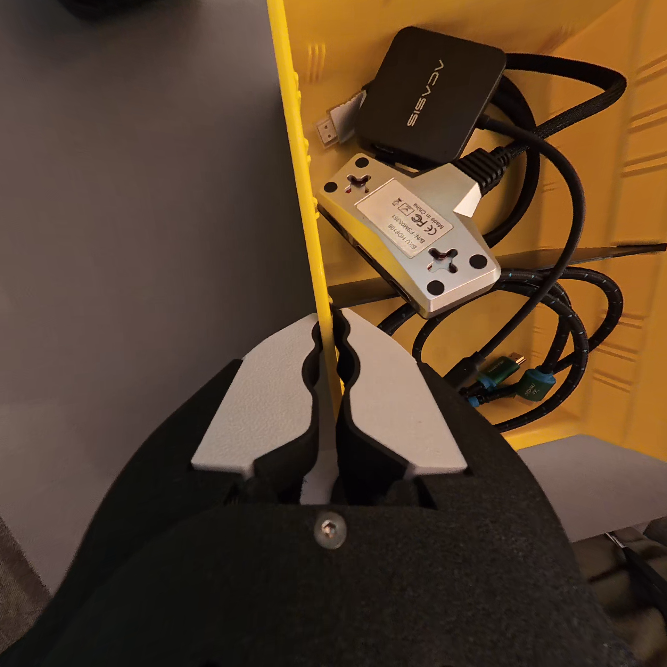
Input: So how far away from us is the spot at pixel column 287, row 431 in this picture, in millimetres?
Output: 71 millimetres
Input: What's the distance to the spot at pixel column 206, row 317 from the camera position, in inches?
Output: 8.1 inches
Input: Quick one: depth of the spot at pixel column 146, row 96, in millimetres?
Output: 165 millimetres
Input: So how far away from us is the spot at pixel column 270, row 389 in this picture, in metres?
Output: 0.084 metres
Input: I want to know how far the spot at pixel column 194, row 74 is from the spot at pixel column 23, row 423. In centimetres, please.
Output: 26.6 centimetres
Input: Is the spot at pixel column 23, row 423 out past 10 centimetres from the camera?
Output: yes
